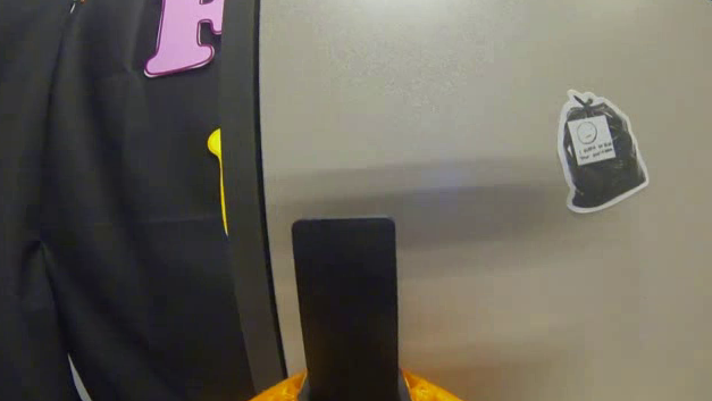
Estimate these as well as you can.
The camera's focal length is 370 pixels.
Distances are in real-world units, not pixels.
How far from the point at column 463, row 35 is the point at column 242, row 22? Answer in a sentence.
The actual distance between the point at column 242, row 22 and the point at column 463, row 35 is close to 103 mm.

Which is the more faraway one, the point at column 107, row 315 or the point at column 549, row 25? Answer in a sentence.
Looking at the point at column 107, row 315 and the point at column 549, row 25, the one further back is the point at column 107, row 315.

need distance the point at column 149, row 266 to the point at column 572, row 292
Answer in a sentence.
Measured in 3D, the distance from the point at column 149, row 266 to the point at column 572, row 292 is 645 mm.

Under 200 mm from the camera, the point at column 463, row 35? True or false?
True.

